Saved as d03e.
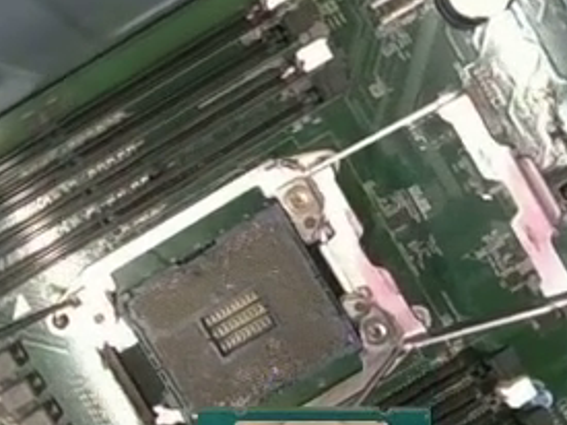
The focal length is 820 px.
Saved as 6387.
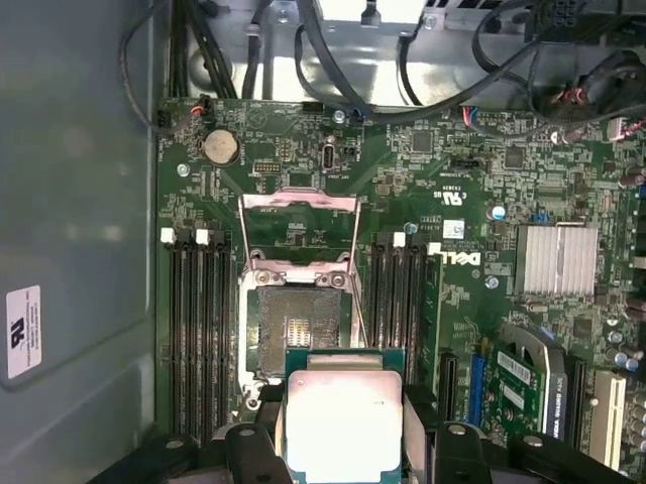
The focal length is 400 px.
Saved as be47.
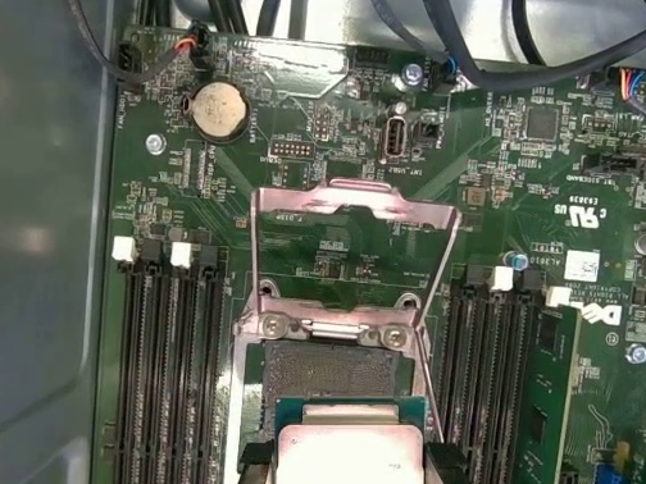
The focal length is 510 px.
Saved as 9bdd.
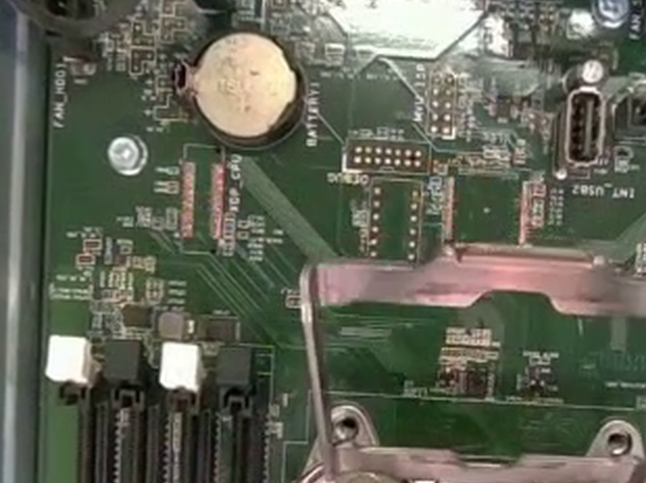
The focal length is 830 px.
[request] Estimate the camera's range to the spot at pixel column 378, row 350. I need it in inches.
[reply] 6.7 inches.
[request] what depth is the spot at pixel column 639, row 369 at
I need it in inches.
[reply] I'd say 6.4 inches.
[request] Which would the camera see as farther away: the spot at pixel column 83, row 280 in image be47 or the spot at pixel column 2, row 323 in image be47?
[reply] It would be the spot at pixel column 83, row 280 in image be47.
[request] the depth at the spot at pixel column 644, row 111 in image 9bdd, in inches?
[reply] About 6.2 inches from the camera.
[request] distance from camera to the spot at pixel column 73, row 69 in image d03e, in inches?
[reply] Somewhere near 9.8 inches.
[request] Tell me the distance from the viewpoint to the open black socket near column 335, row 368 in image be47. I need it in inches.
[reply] Roughly 7.7 inches from the viewpoint.
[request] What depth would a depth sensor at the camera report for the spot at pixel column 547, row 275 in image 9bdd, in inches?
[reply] About 6.5 inches from the camera.
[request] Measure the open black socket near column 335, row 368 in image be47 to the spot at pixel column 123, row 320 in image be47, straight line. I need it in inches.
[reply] 3.3 inches
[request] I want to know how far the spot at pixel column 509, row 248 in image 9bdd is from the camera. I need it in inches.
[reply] The depth is 6.6 inches.
